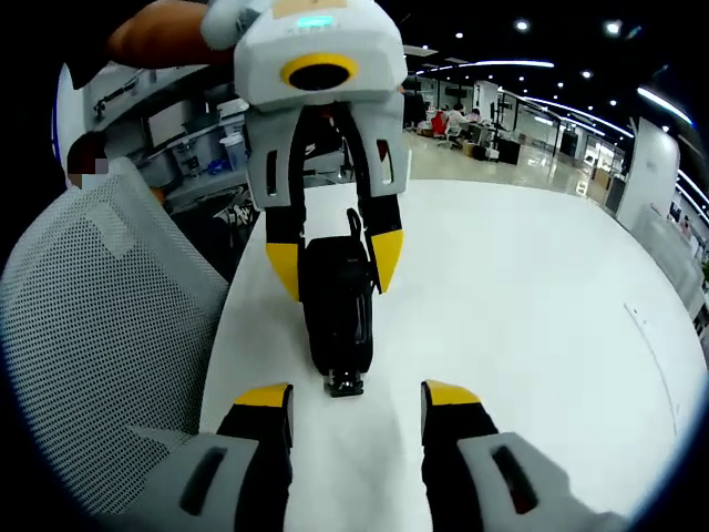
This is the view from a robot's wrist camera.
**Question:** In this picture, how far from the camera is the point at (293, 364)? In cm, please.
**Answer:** About 17.5 centimetres.

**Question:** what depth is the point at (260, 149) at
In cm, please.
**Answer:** About 11.0 centimetres.

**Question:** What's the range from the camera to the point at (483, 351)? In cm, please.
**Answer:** About 17.4 centimetres.

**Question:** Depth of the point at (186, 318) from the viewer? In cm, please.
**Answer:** About 18.8 centimetres.

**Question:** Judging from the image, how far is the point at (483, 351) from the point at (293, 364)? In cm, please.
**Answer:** About 16.2 centimetres.

